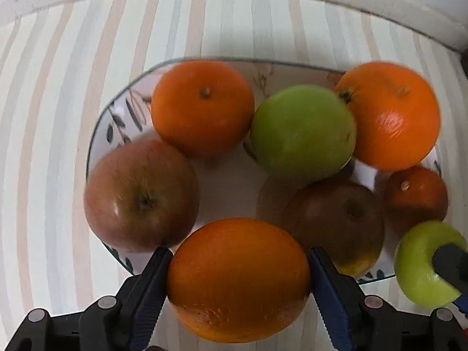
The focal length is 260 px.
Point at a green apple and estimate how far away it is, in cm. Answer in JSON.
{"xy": [302, 132], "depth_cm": 12.2}
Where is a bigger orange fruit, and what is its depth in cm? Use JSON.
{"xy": [390, 115], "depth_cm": 12.6}
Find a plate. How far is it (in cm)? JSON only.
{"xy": [118, 115], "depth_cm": 15.8}
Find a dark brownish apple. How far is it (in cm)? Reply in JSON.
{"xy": [338, 221], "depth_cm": 12.6}
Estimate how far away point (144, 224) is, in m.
0.109
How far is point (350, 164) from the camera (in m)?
0.189
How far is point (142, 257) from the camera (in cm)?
14.9
